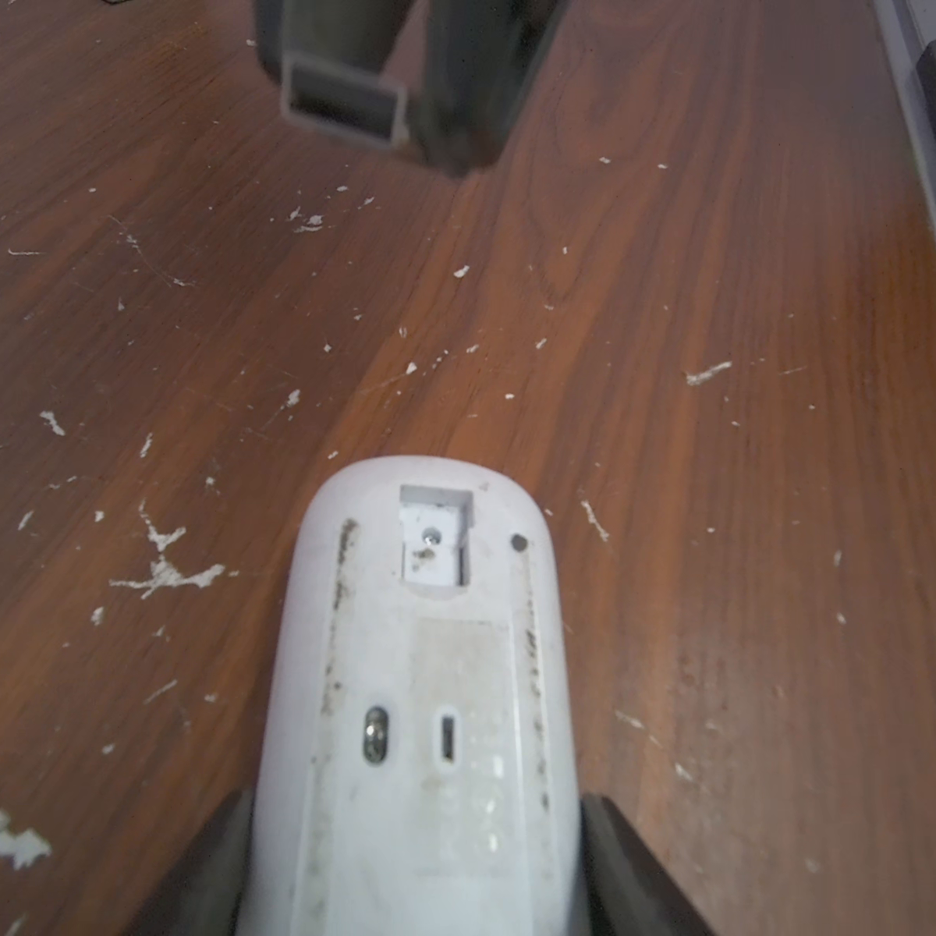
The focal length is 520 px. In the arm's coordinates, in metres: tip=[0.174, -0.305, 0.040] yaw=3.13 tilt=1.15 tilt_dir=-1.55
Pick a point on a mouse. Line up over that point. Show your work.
Mouse: at (416, 690)
Going straight down, the gripper lands at: (416, 800)
Gap right in the image ≈ 0.002 m
Gap up in the image ≈ 0.013 m
Image right, in the arm's axes = (cos(yaw), sin(yaw)) = (cos(3.13), sin(3.13)) = (-1.000, 0.012)
Image up, in the arm's axes = (-sin(yaw), cos(yaw)) = (-0.012, -1.000)
Move = gap right · image right + gap up · image up = 0.002 · (-1.000, 0.012) + 0.013 · (-0.012, -1.000) = (-0.002, -0.013) m
Target = tip + move = (0.174, -0.305) + (-0.002, -0.013) = (0.172, -0.318) m
Length of the move = √((-0.002)² + (-0.013)²) = 0.013 m
Lined up before the move (within 0.02 m)? 0.013 < 0.02, so yes
